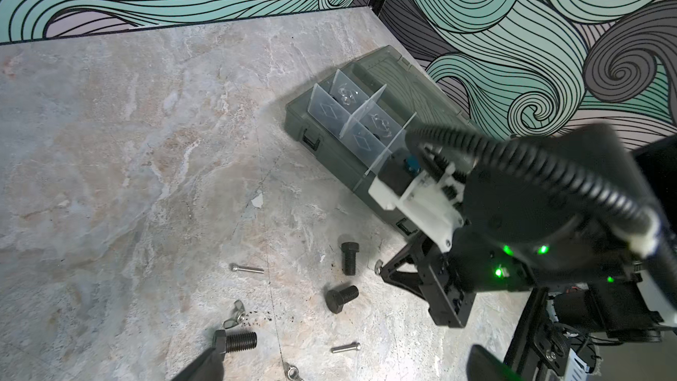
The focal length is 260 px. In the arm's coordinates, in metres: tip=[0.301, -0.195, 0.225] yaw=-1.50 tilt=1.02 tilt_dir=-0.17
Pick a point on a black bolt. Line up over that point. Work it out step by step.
Black bolt: at (239, 342)
Spot straight below the gripper: (274, 357)
Gap right in the picture ≈ -0.039 m
Gap up in the picture ≈ 0.013 m
Picture right, in the arm's axes = (cos(yaw), sin(yaw)) = (cos(-1.50), sin(-1.50)) = (0.071, -0.997)
Picture up, in the arm's axes = (-sin(yaw), cos(yaw)) = (0.997, 0.071)
Move = gap right × picture right + gap up × picture up = -0.039 × (0.071, -0.997) + 0.013 × (0.997, 0.071) = (0.010, 0.040) m
New position = tip + move = (0.301, -0.195) + (0.010, 0.040) = (0.311, -0.155) m
Distance to move = √(0.010² + 0.040²) = 0.041 m
Already lined up (within 0.02 m)? 0.041 ≥ 0.02, so no
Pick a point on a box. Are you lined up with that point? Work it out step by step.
Box: at (337, 166)
Spot straight below the gripper: (274, 357)
Gap right in the picture ≈ 0.062 m
Gap up in the picture ≈ 0.244 m
Picture right, in the arm's axes = (cos(yaw), sin(yaw)) = (cos(-1.50), sin(-1.50)) = (0.071, -0.997)
Picture up, in the arm's axes = (-sin(yaw), cos(yaw)) = (0.997, 0.071)
Move = gap right × picture right + gap up × picture up = 0.062 × (0.071, -0.997) + 0.244 × (0.997, 0.071) = (0.248, -0.044) m
New position = tip + move = (0.301, -0.195) + (0.248, -0.044) = (0.549, -0.239) m
Distance to move = √(0.248² + (-0.044)²) = 0.252 m
Lined up (within 0.02 m)? 0.252 ≥ 0.02, so no
